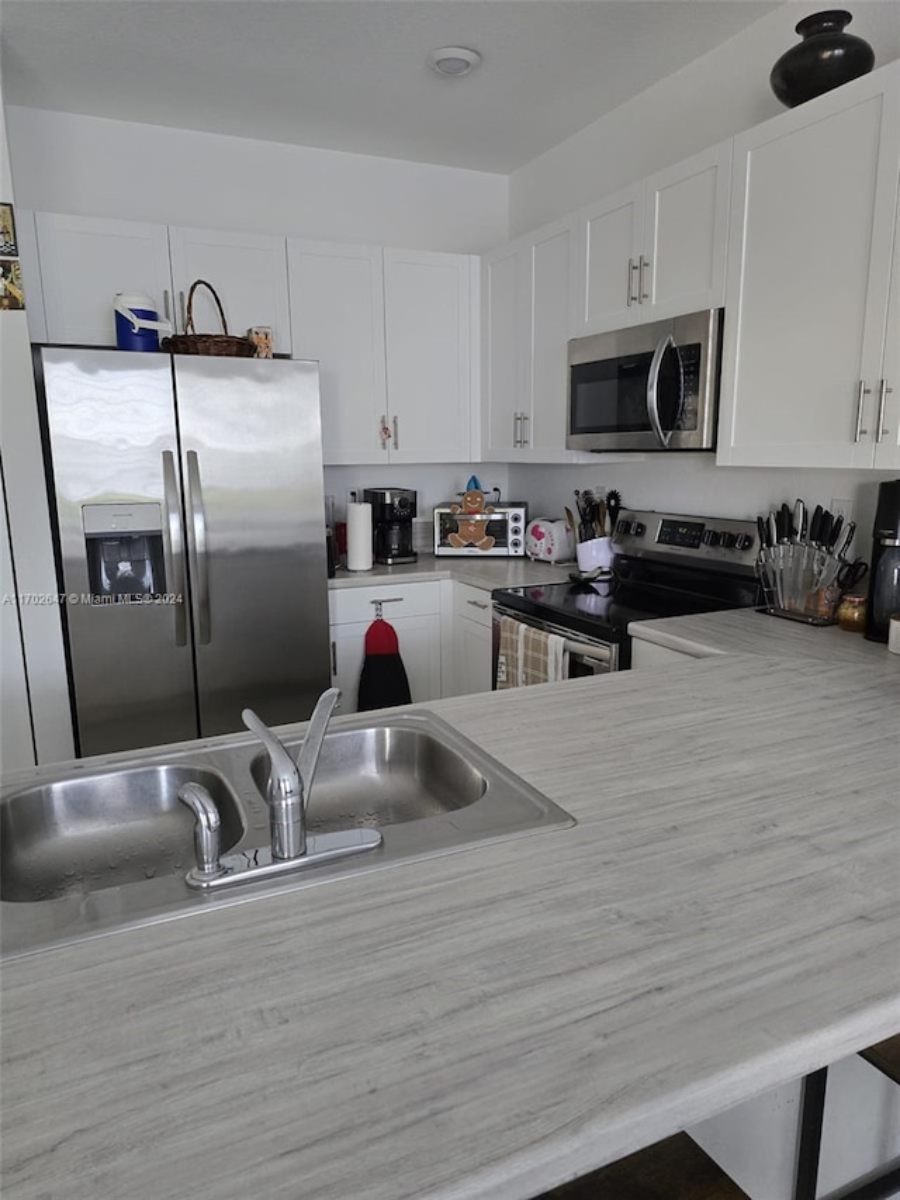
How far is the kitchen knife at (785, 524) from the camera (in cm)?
232.6
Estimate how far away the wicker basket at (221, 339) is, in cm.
265.6
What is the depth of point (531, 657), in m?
2.650
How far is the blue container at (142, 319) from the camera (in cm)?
265.6
